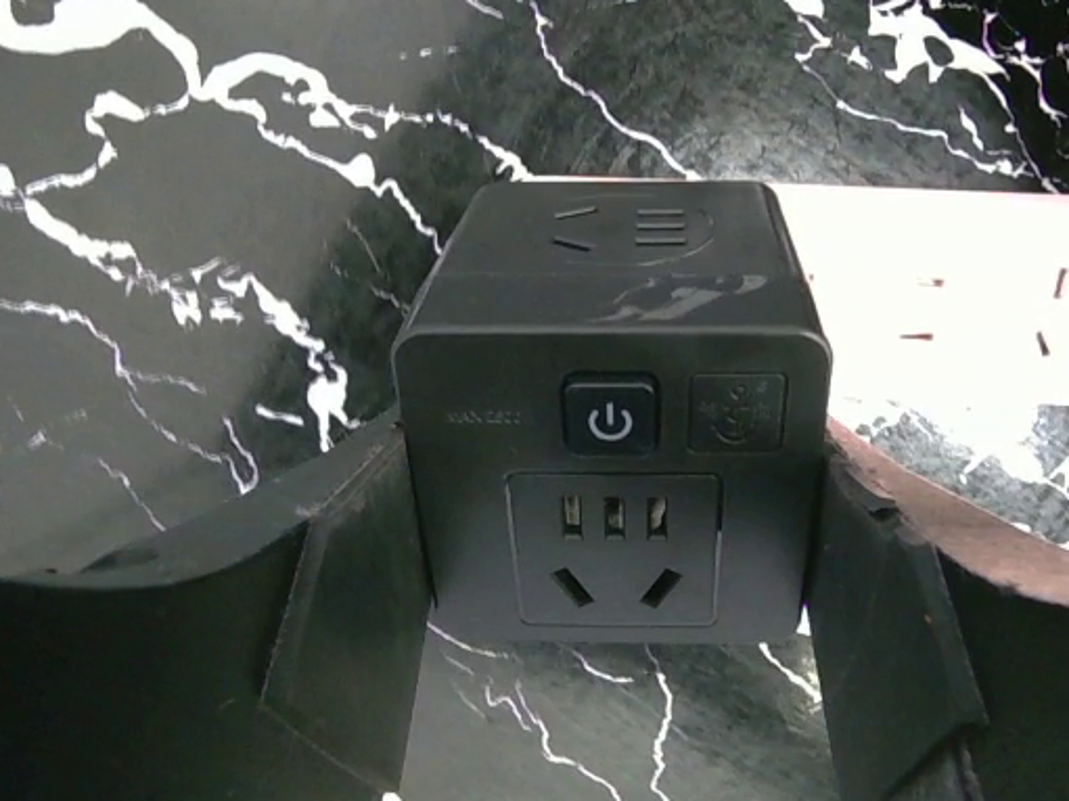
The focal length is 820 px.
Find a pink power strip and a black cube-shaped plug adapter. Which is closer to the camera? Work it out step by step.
Pink power strip: at (1028, 308), depth ≈ 19.0 cm
Black cube-shaped plug adapter: at (613, 360), depth ≈ 11.2 cm
Depths: 11.2 < 19.0
Closer to the camera: black cube-shaped plug adapter
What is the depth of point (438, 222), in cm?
20.3
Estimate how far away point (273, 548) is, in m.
0.077
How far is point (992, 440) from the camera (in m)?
0.227
